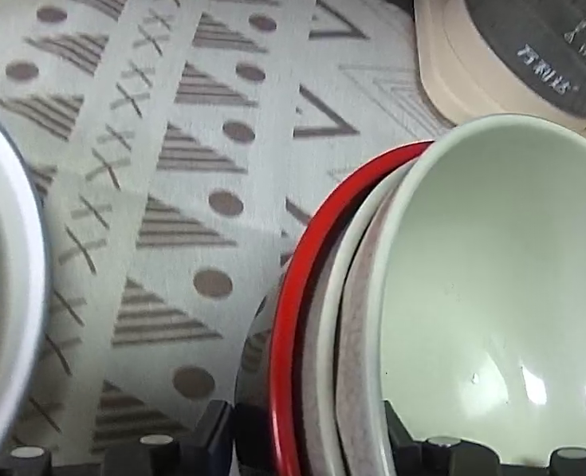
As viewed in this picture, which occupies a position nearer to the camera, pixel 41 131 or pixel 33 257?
pixel 33 257

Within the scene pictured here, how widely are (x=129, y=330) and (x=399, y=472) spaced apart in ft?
0.535

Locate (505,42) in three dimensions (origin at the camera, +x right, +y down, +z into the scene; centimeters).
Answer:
(13.3, -12.5, 34.5)

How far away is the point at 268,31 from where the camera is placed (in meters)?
0.353

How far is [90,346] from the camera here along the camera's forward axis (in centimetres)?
23.0

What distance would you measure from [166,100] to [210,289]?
0.106 metres

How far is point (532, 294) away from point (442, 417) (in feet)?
0.180

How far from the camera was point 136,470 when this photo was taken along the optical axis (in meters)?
0.088

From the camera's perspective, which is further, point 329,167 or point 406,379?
point 329,167

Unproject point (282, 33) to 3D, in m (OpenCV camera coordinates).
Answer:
(-0.007, -0.129, 0.357)

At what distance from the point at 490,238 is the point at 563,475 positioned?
11.9 cm

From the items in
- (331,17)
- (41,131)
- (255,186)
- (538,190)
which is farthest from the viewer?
(331,17)

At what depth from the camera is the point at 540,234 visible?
0.630 ft

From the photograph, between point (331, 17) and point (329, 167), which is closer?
point (329, 167)

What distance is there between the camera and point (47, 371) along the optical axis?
0.218 m

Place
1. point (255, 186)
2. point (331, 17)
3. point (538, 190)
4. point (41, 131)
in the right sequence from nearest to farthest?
point (538, 190) < point (41, 131) < point (255, 186) < point (331, 17)

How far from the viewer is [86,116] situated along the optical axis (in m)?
0.277

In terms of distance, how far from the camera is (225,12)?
1.140 ft

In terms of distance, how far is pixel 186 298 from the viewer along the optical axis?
0.256 m

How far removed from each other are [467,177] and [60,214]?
0.171 meters

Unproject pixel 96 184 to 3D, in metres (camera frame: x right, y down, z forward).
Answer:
(-0.091, -0.025, 0.262)

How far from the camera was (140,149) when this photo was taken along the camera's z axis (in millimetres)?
281

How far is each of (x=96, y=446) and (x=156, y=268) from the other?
0.270 feet
